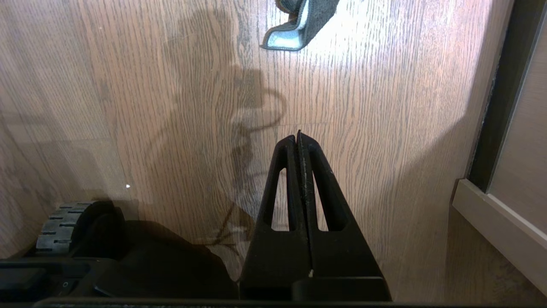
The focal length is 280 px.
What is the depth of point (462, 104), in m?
0.444
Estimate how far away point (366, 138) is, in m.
0.468
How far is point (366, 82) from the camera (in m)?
0.433
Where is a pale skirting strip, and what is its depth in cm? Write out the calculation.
Location: (496, 231)
Edges: (494, 247), (522, 217)
Size in pixels = sqrt((522 - 494)^2 + (247 - 217)^2) = 41 px
True size ≈ 6.2 cm
Depth = focal length * true size / size in pixels = 280 * 6.2 / 41 = 42.3 cm
